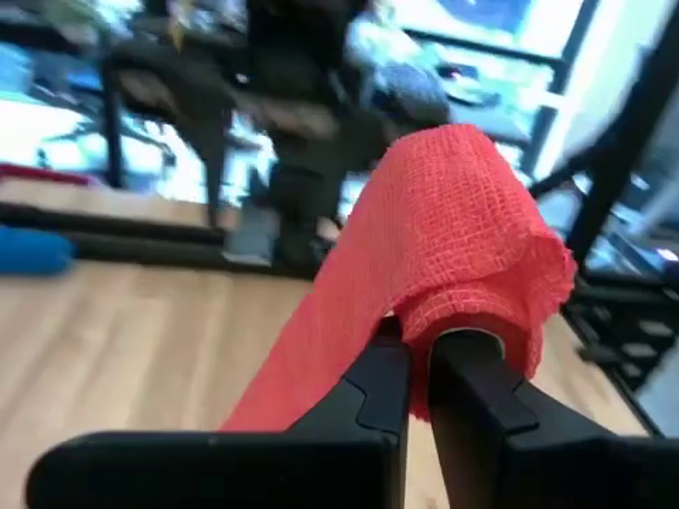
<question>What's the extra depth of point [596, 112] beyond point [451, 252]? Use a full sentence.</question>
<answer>The front-to-back separation from point [451, 252] back to point [596, 112] is 108.3 inches.</answer>
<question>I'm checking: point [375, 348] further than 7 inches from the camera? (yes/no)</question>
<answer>no</answer>
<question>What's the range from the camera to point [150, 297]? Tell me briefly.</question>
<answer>From the lens, point [150, 297] is about 19.9 inches away.</answer>
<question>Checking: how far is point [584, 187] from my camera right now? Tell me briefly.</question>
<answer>Looking through the camera, point [584, 187] is about 21.7 inches away.</answer>
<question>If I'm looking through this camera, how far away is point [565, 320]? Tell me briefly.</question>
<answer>The photo places point [565, 320] at a depth of 23.0 inches.</answer>
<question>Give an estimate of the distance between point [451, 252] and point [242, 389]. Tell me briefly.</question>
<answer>Between point [451, 252] and point [242, 389], the distance is 14.0 inches.</answer>
